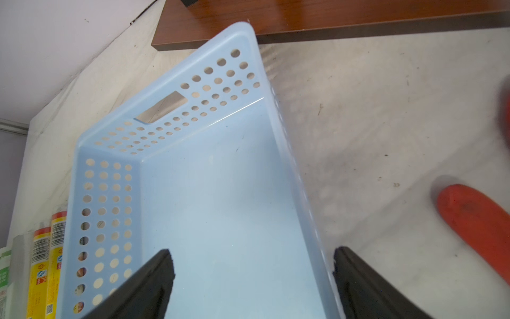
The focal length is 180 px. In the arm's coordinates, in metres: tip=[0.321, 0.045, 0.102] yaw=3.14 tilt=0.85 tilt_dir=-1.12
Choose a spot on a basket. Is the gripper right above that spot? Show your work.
Basket: at (186, 180)
Going straight down, the gripper lands at: (293, 237)
Error right in the picture ≈ -0.142 m
Error up in the picture ≈ 0.060 m
Picture right, in the arm's axes = (cos(yaw), sin(yaw)) = (cos(3.14), sin(3.14)) = (-1.000, 0.002)
Picture up, in the arm's axes = (-sin(yaw), cos(yaw)) = (-0.002, -1.000)
Move = error right × picture right + error up × picture up = -0.142 × (-1.000, 0.002) + 0.060 × (-0.002, -1.000) = (0.142, -0.060) m
Target = tip + move = (0.321, 0.045) + (0.142, -0.060) = (0.463, -0.015) m
Length of the move = √(0.142² + (-0.060)²) = 0.154 m
Lined up (within 0.02 m)? 0.154 ≥ 0.02, so no
